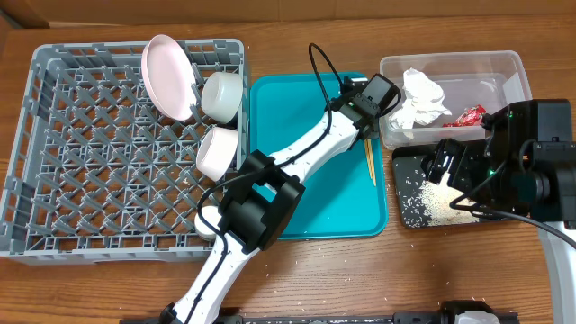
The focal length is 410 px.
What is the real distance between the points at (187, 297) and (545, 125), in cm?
55.5
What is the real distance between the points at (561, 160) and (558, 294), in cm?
13.5
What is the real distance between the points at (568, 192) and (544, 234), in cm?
5.3
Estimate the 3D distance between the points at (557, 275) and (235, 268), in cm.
40.7
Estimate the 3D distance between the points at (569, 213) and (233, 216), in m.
0.397
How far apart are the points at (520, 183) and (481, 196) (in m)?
0.133
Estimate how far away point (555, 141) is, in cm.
45.6
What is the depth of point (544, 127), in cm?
45.6
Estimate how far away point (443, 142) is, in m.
0.588
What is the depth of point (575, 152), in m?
0.455
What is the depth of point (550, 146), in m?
0.456
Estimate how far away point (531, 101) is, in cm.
47.1
